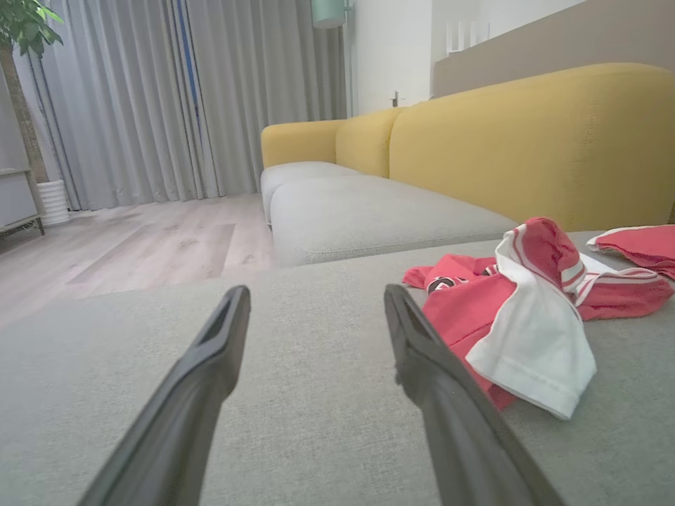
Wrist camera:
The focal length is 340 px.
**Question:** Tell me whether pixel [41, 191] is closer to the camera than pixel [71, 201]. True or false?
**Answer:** true

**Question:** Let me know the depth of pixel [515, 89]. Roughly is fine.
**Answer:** 3 feet

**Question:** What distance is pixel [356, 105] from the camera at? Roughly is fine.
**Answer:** 11 feet

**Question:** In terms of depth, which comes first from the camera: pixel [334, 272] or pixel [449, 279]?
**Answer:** pixel [449, 279]

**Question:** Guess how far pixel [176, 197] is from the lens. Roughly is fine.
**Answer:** 12 feet

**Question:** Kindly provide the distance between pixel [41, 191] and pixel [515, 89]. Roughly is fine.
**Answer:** 11 feet

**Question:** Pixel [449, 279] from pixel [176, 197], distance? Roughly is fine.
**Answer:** 12 feet

